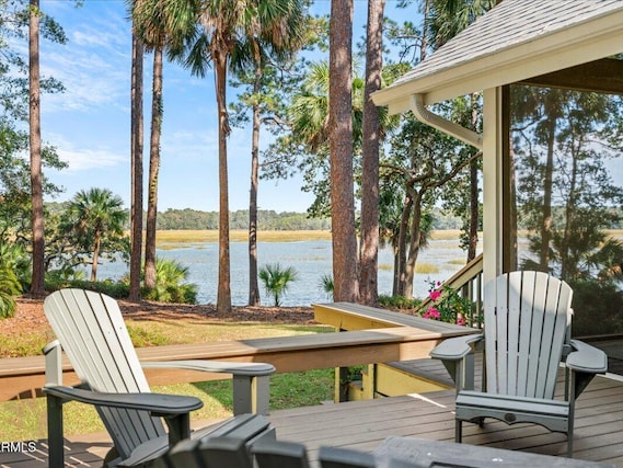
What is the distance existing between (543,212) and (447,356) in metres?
2.28

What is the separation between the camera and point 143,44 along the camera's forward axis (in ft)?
41.5

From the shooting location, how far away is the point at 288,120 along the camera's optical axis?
1836 centimetres

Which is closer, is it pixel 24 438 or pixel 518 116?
pixel 518 116

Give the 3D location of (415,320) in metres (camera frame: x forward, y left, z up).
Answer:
(4.58, -0.79, -0.66)

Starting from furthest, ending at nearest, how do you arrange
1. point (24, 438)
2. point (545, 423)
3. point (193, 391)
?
point (193, 391) > point (24, 438) > point (545, 423)

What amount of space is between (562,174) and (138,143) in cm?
1213

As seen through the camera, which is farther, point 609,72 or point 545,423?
point 609,72

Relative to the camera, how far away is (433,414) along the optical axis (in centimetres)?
366

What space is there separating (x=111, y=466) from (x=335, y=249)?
752 cm

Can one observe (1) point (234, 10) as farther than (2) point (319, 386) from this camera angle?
Yes

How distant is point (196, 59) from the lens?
42.3ft

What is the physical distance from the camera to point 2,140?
1330 centimetres

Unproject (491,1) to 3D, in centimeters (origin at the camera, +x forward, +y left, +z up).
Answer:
(1210, -360, 466)

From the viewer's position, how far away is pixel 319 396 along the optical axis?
7.76 metres

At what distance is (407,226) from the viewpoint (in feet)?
59.1

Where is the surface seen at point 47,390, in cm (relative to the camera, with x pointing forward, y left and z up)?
(227, 101, -60)

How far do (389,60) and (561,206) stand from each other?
14278 millimetres

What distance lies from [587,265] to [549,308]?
5.89 ft

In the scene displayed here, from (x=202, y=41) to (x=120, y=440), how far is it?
38.0ft

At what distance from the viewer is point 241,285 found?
30.5 metres

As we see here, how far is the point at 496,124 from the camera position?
4.77 m

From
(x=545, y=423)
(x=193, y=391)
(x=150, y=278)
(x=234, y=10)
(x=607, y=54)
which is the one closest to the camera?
(x=545, y=423)
